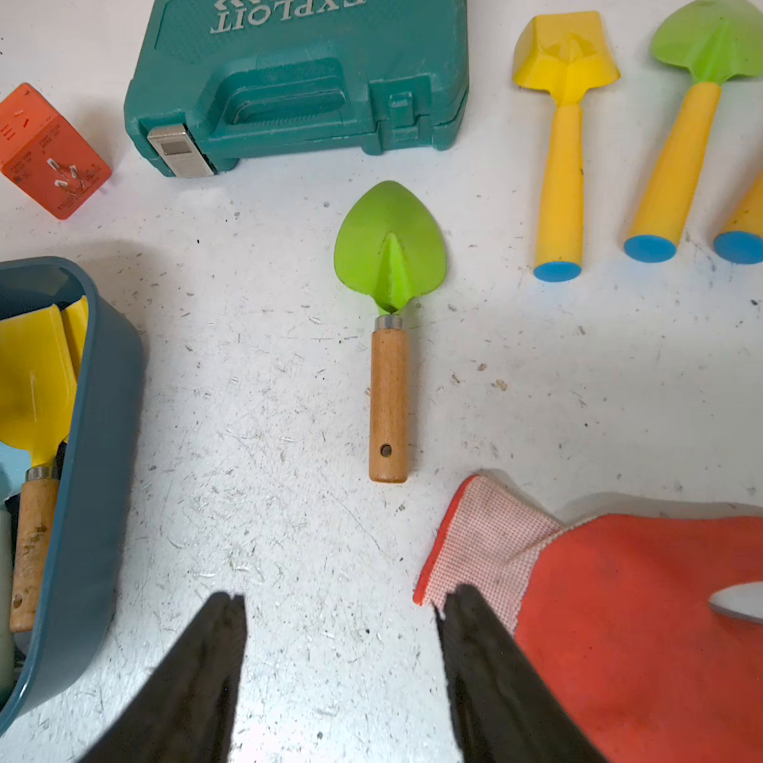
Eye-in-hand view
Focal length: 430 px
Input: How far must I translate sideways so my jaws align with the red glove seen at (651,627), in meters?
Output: 0.139 to the right
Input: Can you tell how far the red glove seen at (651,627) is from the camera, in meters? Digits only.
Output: 0.189
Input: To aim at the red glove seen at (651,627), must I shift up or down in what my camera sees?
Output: down
